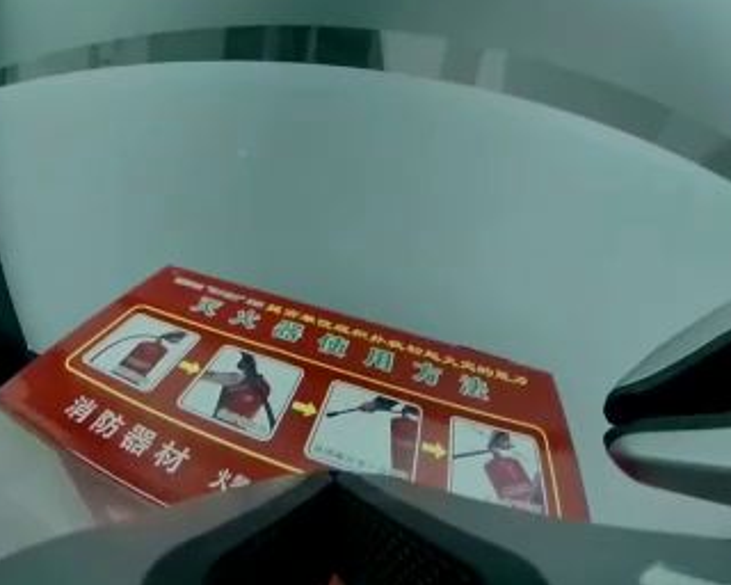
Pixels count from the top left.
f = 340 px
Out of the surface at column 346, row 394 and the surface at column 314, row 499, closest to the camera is the surface at column 314, row 499.
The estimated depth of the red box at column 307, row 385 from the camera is 8 inches.
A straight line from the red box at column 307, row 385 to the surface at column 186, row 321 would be 4 inches long.
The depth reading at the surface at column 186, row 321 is 9 inches.
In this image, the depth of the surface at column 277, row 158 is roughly 14 inches.
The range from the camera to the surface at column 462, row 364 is 11 inches.
